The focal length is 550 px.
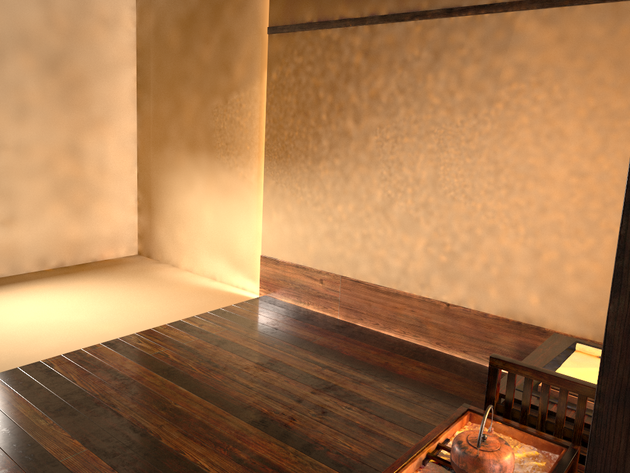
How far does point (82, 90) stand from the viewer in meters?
4.83

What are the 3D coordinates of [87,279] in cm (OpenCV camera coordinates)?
(-193, 50, 463)

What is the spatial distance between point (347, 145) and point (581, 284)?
5.51 feet

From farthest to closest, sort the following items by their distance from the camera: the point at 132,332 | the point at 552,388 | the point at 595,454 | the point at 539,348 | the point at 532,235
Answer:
the point at 132,332 → the point at 532,235 → the point at 539,348 → the point at 552,388 → the point at 595,454

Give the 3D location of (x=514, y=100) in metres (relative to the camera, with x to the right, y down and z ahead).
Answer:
(1.09, -0.66, 2.97)

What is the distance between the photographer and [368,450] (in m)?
2.31

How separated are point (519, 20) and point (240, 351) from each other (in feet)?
7.97

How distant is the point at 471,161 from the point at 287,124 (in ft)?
4.81

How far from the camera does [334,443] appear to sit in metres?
2.36

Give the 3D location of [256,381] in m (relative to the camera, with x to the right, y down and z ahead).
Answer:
(-0.31, 0.85, 2.88)

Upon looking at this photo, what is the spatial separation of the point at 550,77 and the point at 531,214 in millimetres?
725

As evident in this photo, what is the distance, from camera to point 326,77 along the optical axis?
3767mm

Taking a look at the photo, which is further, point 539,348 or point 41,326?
point 41,326

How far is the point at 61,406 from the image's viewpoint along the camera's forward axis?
254 cm

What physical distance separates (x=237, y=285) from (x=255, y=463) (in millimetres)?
2538

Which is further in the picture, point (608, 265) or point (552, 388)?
point (608, 265)

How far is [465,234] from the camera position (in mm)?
3235

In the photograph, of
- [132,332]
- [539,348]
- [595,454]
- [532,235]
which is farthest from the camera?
[132,332]

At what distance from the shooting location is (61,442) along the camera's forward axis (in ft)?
7.43

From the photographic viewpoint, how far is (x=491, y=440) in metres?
1.74

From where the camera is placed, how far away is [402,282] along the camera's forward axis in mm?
3547

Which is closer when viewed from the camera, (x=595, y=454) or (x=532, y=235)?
(x=595, y=454)

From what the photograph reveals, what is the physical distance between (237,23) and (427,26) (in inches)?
68.1
